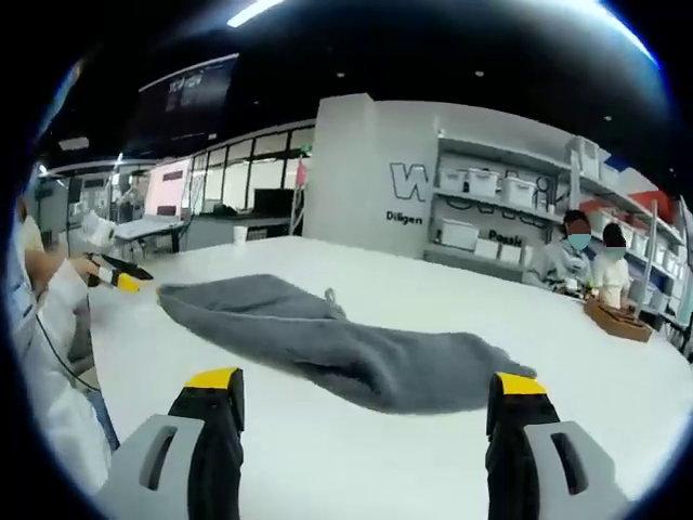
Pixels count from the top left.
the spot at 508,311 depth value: 56.5 centimeters
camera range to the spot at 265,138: 378.4 centimeters
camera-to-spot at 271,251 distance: 91.5 centimeters
